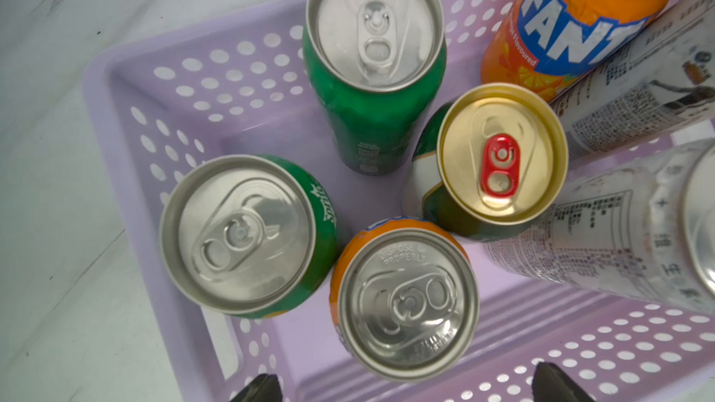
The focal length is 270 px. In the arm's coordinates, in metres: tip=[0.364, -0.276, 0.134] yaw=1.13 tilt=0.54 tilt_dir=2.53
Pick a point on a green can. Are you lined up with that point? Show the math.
Green can: at (240, 235)
Where the gripper would land: (390, 375)
Offset right in the picture ≈ -0.055 m
Offset up in the picture ≈ 0.049 m
Picture right, in the arm's axes = (cos(yaw), sin(yaw)) = (cos(1.13), sin(1.13)) = (0.427, 0.904)
Picture up, in the arm's axes = (-sin(yaw), cos(yaw)) = (-0.904, 0.427)
Move = offset right · picture right + offset up · picture up = -0.055 · (0.427, 0.904) + 0.049 · (-0.904, 0.427) = (-0.068, -0.029) m
Goal = tip + move = (0.364, -0.276) + (-0.068, -0.029) = (0.296, -0.305) m
Distance to move = √((-0.068)² + (-0.029)²) = 0.074 m
Lined up (within 0.02 m)? 0.074 ≥ 0.02, so no
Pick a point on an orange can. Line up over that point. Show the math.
Orange can: at (407, 300)
Where the gripper would land: (390, 375)
Offset right in the picture ≈ 0.006 m
Offset up in the picture ≈ 0.026 m
Picture right, in the arm's axes = (cos(yaw), sin(yaw)) = (cos(1.13), sin(1.13)) = (0.427, 0.904)
Picture up, in the arm's axes = (-sin(yaw), cos(yaw)) = (-0.904, 0.427)
Move = offset right · picture right + offset up · picture up = 0.006 · (0.427, 0.904) + 0.026 · (-0.904, 0.427) = (-0.021, 0.017) m
Goal = tip + move = (0.364, -0.276) + (-0.021, 0.017) = (0.343, -0.259) m
Distance to move = √((-0.021)² + 0.017²) = 0.027 m
Lined up already (within 0.02 m)? 0.027 ≥ 0.02, so no
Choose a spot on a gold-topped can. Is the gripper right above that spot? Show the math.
Gold-topped can: at (500, 153)
Where the gripper would land: (390, 375)
Offset right in the picture ≈ 0.043 m
Offset up in the picture ≈ 0.080 m
Picture right, in the arm's axes = (cos(yaw), sin(yaw)) = (cos(1.13), sin(1.13)) = (0.427, 0.904)
Picture up, in the arm's axes = (-sin(yaw), cos(yaw)) = (-0.904, 0.427)
Move = offset right · picture right + offset up · picture up = 0.043 · (0.427, 0.904) + 0.080 · (-0.904, 0.427) = (-0.054, 0.073) m
Goal = tip + move = (0.364, -0.276) + (-0.054, 0.073) = (0.310, -0.203) m
Distance to move = √((-0.054)² + 0.073²) = 0.091 m
Lined up (within 0.02 m)? 0.091 ≥ 0.02, so no
